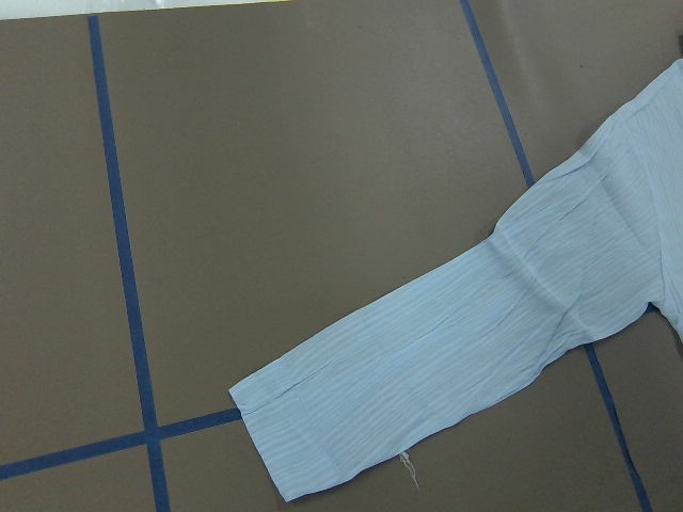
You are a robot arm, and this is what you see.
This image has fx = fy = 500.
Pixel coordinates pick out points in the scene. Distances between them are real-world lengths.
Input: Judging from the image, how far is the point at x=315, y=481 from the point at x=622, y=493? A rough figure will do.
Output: About 0.28 m apart.
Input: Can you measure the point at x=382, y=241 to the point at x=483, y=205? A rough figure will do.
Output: It comes to 0.12 m.
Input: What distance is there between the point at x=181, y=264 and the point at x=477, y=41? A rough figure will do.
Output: That's roughly 0.40 m.
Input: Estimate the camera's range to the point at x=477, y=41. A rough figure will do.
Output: The camera is 0.56 m from the point at x=477, y=41.
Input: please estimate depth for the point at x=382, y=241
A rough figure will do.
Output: Roughly 0.47 m from the viewpoint.
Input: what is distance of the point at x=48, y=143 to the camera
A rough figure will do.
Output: The camera is 0.43 m from the point at x=48, y=143.
